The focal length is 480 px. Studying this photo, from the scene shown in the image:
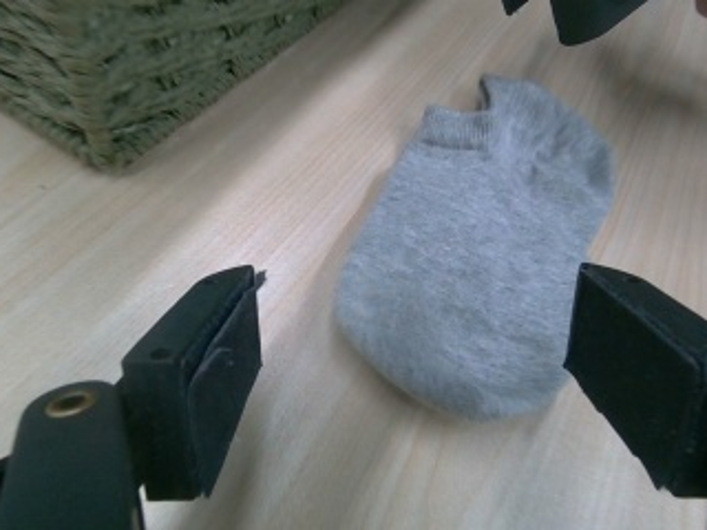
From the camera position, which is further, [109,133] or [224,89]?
[224,89]

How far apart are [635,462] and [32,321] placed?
0.170 metres

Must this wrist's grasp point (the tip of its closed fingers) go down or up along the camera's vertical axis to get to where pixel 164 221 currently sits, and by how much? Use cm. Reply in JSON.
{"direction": "up", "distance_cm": 2.0}

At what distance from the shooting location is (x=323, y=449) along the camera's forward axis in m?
0.120

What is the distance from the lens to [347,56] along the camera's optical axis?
203 millimetres

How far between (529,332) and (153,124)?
0.426ft

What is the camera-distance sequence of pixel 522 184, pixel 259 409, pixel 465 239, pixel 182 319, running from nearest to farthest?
pixel 182 319, pixel 259 409, pixel 465 239, pixel 522 184

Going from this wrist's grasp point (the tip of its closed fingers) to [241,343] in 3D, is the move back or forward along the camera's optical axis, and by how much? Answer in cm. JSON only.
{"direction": "back", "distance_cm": 2.6}

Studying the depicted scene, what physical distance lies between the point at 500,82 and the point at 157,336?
0.174m

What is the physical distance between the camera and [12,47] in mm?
124

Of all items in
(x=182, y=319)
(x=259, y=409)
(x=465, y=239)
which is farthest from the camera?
(x=465, y=239)

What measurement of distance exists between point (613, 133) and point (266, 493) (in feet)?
0.706

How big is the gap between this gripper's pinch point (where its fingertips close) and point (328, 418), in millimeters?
40

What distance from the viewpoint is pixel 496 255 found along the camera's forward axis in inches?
6.26

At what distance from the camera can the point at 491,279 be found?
0.152m

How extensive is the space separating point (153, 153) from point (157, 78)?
2.4cm

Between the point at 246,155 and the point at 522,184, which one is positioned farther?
the point at 522,184

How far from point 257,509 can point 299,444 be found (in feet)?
0.055

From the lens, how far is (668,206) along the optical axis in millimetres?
205

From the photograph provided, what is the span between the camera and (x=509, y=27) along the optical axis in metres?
0.249

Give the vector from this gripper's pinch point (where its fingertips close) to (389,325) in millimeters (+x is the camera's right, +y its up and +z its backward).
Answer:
(-3, -9, -20)

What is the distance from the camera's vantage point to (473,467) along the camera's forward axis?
0.416ft

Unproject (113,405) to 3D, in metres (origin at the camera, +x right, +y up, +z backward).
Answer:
(-0.031, -0.018, -0.063)

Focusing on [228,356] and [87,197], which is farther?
[87,197]

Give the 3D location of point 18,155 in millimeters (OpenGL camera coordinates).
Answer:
(-98, 32, -142)

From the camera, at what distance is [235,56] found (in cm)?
16.5

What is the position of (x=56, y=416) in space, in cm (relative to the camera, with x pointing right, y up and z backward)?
(-3.7, -1.9, -6.1)
